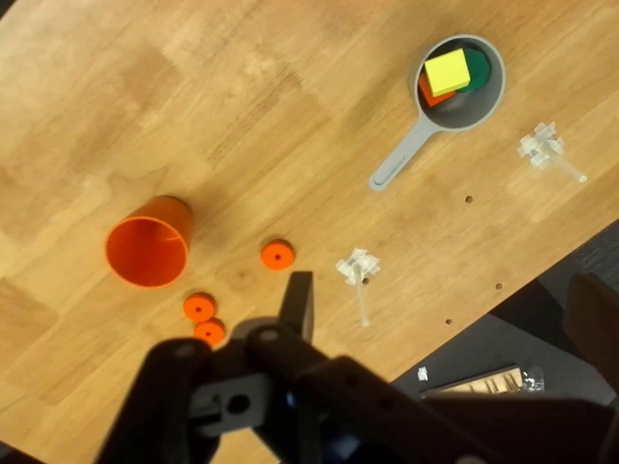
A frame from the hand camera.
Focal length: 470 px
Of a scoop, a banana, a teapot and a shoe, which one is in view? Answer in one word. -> Scoop
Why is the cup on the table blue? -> It isn't blue; it's orange.
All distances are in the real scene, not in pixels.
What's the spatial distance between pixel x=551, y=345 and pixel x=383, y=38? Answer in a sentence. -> The distance separating pixel x=551, y=345 and pixel x=383, y=38 is roughly 31.6 inches.
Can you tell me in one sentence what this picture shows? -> A wooden table seen from above holds a cup, a handled scoop with colourful blocks in it, a few small discs with holes and two clear pegs stuck down with tape, with dark robot parts at the bottom edge.
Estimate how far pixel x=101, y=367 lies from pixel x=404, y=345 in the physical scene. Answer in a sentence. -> The estimated distance from pixel x=101, y=367 to pixel x=404, y=345 is 15.5 inches.
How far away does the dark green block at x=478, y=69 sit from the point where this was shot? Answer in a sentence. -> The depth at the dark green block at x=478, y=69 is 17.0 inches.
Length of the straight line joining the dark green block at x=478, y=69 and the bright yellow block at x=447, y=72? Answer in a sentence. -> Between the dark green block at x=478, y=69 and the bright yellow block at x=447, y=72, the distance is 1.6 inches.
